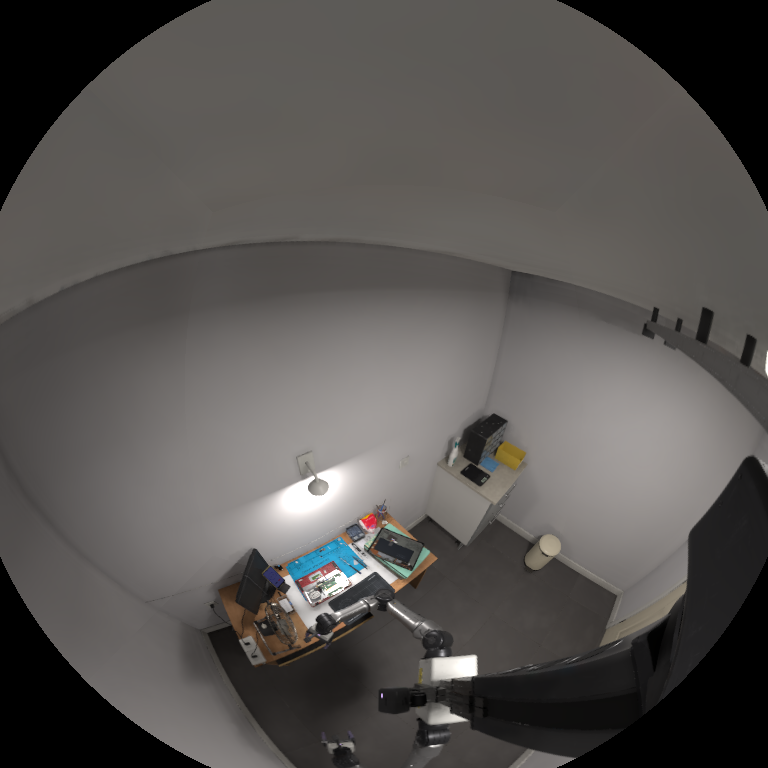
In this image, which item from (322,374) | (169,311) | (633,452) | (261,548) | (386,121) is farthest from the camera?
(633,452)

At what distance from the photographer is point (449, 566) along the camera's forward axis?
1.910m

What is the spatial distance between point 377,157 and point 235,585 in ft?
6.233

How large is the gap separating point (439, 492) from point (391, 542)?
814 millimetres

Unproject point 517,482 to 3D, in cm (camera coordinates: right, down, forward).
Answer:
(130.1, 96.0, 211.1)

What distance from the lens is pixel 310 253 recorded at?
0.754m

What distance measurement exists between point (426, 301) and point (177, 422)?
46.97 inches

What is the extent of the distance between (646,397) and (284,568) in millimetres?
2661

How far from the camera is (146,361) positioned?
0.523 meters

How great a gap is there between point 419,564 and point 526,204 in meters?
1.702

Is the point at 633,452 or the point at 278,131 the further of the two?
the point at 633,452

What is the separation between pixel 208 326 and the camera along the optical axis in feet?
2.071

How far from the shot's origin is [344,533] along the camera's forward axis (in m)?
1.523

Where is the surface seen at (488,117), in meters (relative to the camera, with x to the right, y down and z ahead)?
(0.047, -0.120, 0.061)

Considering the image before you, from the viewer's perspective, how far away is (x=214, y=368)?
2.266ft

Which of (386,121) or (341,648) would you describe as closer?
(386,121)

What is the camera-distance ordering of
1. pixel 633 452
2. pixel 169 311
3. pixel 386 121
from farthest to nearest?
pixel 633 452
pixel 169 311
pixel 386 121

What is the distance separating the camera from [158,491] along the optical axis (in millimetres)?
643

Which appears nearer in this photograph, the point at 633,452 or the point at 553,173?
the point at 553,173

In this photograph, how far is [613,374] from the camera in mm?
1262

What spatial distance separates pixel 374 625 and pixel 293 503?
1.416 metres

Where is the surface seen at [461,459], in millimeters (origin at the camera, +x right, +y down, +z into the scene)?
(666, 649, 2047)

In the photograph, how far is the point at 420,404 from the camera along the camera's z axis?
1.514 m
